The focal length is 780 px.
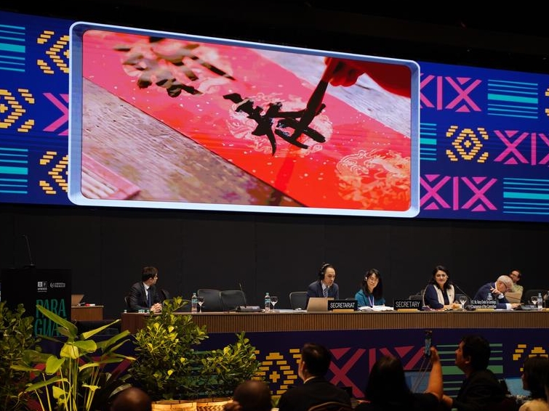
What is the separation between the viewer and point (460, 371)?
6.38 meters

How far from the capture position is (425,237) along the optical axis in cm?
1022

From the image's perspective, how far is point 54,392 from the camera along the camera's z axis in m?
3.48

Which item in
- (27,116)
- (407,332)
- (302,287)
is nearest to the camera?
(407,332)

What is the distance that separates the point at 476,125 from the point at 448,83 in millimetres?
660

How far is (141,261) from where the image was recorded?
893cm

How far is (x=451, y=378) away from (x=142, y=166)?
4.04m

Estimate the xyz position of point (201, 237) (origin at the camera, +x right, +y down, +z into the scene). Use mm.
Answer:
(-856, 372, 9207)

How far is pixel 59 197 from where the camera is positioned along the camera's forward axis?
8.19 m

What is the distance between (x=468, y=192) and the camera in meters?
10.1

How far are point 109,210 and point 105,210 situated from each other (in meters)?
0.04

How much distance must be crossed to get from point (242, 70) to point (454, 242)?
145 inches

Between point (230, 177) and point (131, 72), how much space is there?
5.24ft

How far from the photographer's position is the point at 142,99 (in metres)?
8.57

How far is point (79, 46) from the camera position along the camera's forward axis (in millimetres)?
8355

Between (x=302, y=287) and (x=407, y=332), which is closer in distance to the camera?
(x=407, y=332)

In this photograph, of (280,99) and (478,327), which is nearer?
(478,327)

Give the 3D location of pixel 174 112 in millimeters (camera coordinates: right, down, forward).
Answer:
(-1110, -1042, 8717)

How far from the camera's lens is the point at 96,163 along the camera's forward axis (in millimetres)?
8314

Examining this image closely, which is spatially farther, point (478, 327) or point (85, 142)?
point (85, 142)

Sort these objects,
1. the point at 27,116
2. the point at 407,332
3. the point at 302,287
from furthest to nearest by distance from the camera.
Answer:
the point at 302,287 → the point at 27,116 → the point at 407,332

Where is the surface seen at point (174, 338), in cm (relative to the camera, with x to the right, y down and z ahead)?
(-55, 74, 431)

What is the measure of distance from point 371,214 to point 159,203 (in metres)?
2.68
